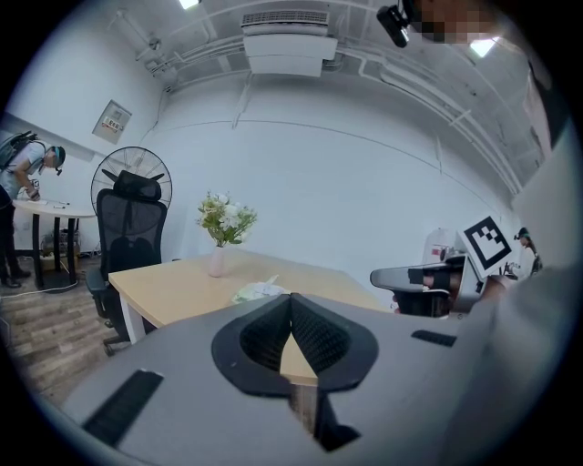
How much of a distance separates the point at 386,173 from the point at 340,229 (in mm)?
795

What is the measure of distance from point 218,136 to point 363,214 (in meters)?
1.779

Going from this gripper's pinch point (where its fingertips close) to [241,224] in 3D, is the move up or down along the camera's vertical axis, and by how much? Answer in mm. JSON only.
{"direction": "up", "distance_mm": 78}

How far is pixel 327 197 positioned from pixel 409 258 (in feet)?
3.506

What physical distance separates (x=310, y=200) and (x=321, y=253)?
0.480 metres

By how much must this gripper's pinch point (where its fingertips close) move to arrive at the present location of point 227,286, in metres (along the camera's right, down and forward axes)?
(-0.240, 0.150, 0.348)

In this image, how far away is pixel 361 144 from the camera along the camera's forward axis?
3.953 feet

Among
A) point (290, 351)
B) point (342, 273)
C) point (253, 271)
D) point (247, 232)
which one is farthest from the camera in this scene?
point (342, 273)

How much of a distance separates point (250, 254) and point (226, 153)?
1099 millimetres

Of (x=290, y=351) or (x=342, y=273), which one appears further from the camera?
(x=342, y=273)

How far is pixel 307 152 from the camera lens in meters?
1.227

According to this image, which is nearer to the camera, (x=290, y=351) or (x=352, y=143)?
(x=290, y=351)

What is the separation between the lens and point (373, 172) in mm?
1189

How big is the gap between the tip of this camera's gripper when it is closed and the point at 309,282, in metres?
0.646

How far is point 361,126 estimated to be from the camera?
1.212 m

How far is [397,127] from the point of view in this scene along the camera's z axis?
3.902 ft

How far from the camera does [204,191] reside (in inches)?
49.98

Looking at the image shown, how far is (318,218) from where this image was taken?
1.195 meters

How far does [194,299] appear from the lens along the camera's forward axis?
314mm

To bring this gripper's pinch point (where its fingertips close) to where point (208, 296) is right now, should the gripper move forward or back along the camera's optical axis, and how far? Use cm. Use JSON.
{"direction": "forward", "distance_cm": 24.7}

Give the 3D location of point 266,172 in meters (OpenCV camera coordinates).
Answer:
(-0.231, -0.557, 1.238)

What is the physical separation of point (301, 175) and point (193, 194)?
1.158 meters

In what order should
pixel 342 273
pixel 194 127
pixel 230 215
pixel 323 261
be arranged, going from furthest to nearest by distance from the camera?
pixel 194 127 → pixel 323 261 → pixel 342 273 → pixel 230 215

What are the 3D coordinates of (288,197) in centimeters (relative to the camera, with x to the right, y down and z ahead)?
(-2.2, -29.7, 121.6)

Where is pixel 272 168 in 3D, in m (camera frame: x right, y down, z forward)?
(-0.170, -0.592, 1.237)

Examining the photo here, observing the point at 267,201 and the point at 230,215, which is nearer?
the point at 230,215

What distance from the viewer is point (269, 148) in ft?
4.100
